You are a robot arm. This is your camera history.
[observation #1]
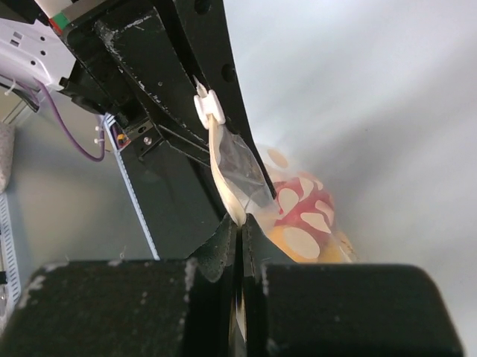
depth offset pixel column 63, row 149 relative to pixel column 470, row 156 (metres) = 0.411
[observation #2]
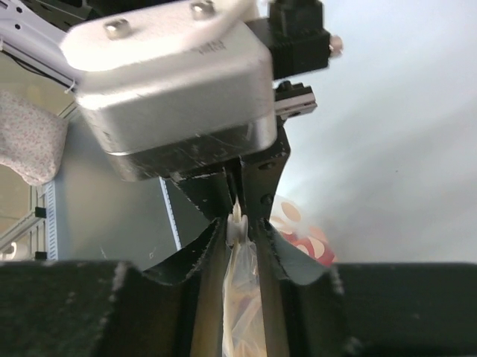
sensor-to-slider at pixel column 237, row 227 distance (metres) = 0.156
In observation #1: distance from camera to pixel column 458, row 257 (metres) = 0.301
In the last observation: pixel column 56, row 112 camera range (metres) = 1.004
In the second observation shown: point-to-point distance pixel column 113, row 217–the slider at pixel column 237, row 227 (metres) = 0.643
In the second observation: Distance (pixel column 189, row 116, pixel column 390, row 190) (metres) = 0.382
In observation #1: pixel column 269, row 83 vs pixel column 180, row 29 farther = pixel column 269, row 83
